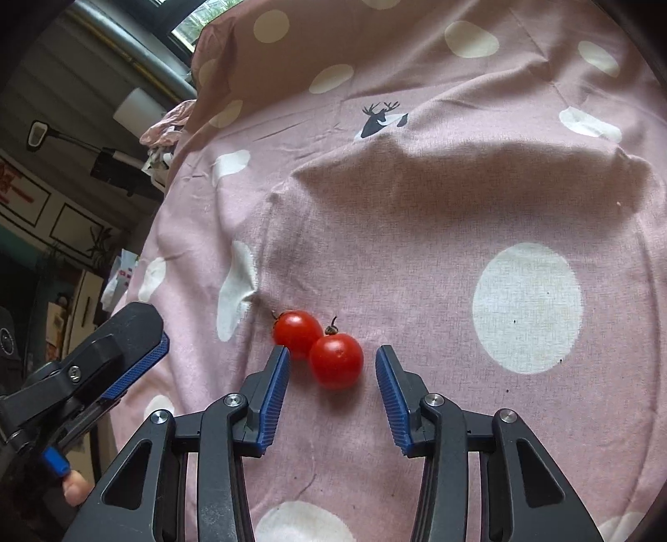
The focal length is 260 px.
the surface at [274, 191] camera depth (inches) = 6.5
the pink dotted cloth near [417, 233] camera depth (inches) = 5.7
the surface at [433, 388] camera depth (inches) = 4.5
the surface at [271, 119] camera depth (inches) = 11.3
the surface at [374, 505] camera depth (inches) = 3.9
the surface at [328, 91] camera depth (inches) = 10.2
